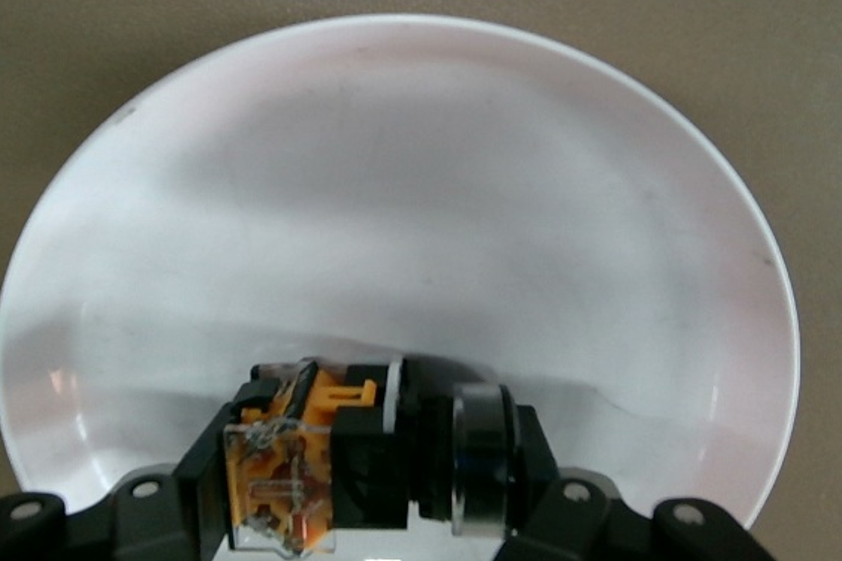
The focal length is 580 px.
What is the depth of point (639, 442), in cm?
15.5
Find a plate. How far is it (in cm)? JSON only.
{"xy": [355, 187], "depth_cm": 13.4}
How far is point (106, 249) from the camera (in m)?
0.132
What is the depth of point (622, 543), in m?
0.103
